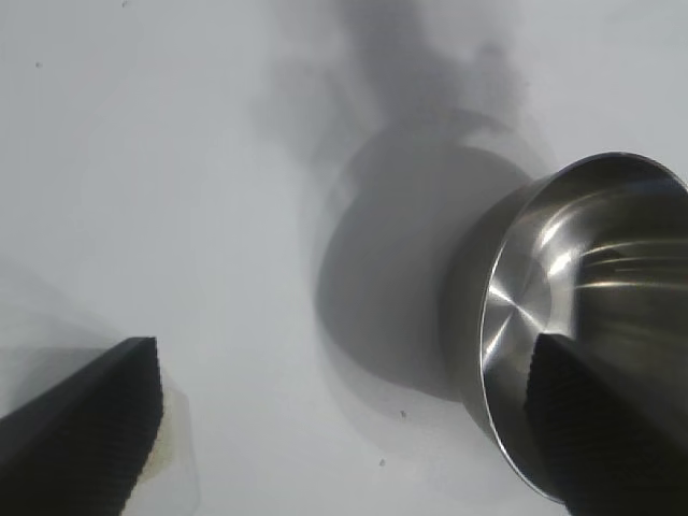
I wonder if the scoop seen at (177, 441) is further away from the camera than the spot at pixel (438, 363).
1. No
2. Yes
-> 1
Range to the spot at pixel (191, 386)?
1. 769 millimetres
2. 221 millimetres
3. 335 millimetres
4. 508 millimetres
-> 3
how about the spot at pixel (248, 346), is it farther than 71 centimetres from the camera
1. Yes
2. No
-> 2
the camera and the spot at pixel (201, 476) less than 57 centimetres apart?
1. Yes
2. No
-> 1
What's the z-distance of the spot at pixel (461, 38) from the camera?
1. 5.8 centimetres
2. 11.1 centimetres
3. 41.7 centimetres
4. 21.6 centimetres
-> 3
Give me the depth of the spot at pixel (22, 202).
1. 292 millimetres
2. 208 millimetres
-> 1
